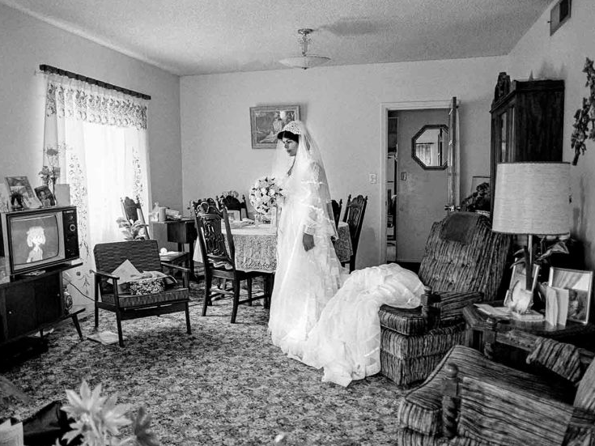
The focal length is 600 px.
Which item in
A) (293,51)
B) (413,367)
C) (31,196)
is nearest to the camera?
(413,367)

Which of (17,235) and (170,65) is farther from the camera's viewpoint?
(170,65)

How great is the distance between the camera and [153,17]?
5030mm

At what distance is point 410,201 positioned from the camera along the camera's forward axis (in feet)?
28.2

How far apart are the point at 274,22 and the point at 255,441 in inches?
146

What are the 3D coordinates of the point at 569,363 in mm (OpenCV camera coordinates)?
(1062, 553, 2441)

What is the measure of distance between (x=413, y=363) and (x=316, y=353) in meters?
0.68

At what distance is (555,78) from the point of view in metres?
4.74

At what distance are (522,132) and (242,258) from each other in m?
2.43

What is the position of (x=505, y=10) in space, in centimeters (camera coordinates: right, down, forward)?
(172, -177, 517)

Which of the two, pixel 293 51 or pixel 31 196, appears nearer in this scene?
pixel 31 196

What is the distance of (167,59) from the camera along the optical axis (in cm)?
688

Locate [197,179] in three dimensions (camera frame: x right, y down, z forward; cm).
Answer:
(-136, -59, 807)

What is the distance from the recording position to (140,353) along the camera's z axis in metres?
4.32

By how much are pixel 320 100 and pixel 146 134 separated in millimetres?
2251

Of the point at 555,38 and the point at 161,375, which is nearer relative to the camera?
the point at 161,375

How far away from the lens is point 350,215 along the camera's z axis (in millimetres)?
6410

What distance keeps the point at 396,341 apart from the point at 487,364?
104 cm

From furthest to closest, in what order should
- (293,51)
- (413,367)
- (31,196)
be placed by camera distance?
(293,51), (31,196), (413,367)

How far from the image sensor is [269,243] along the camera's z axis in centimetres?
517

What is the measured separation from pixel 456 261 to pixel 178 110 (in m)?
5.08

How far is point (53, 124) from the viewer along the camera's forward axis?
5.15 metres

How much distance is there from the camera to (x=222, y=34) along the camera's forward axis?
5.74 m
